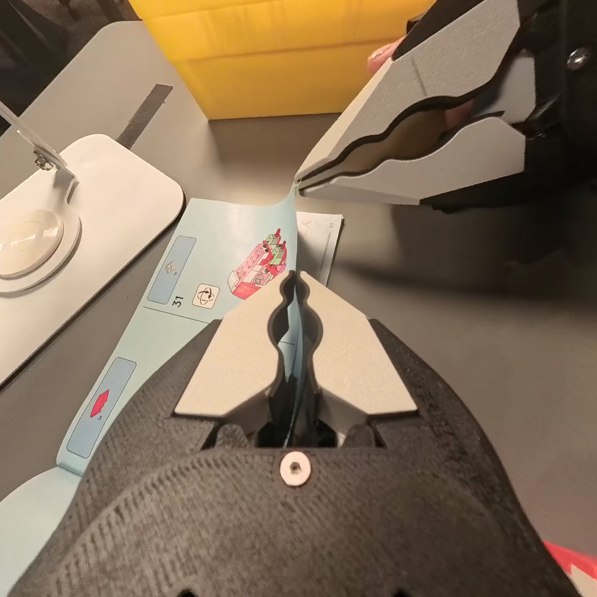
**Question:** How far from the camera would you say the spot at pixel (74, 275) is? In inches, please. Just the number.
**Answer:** 7.4

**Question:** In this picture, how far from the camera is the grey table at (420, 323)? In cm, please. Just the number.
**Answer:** 14.5

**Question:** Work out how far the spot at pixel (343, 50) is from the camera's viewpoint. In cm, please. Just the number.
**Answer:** 16.6

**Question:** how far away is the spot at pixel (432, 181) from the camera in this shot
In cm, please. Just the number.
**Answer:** 11.6

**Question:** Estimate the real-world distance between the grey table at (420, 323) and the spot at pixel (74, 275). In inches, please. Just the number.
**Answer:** 9.6

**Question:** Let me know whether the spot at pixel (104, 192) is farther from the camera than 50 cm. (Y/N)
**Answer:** N.

